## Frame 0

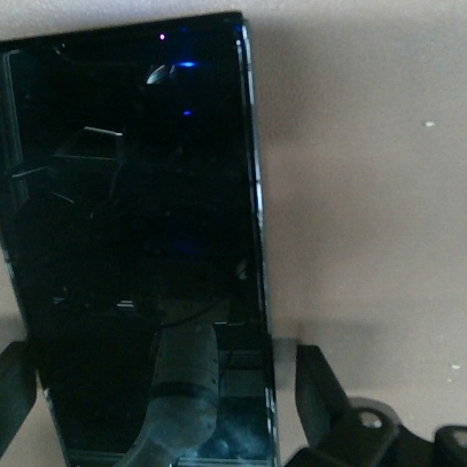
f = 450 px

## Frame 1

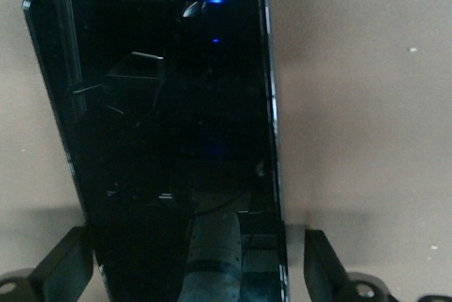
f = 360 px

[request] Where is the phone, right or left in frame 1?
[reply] left
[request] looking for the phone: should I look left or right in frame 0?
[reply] left
